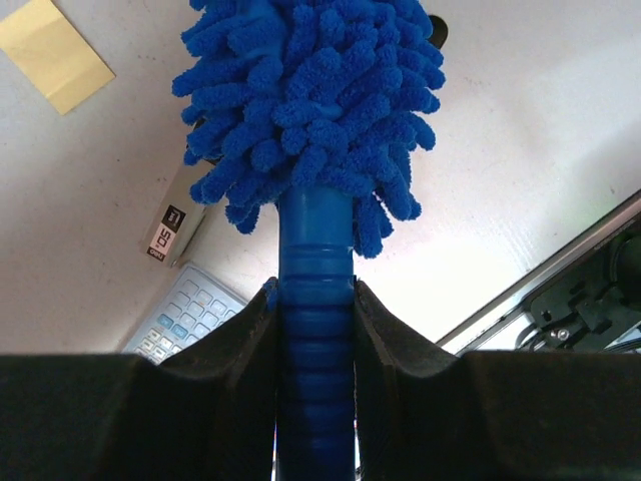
The distance between the lens and point (204, 229) is 12 inches.
Along the camera's viewing axis, point (65, 239) is 12 inches out.
The distance between the lens and point (461, 129) is 13 inches.
In this image, the depth of point (445, 347) is roughly 13 inches.
In this image, the depth of point (520, 91) is roughly 13 inches.
In this image, the depth of point (514, 277) is roughly 13 inches.
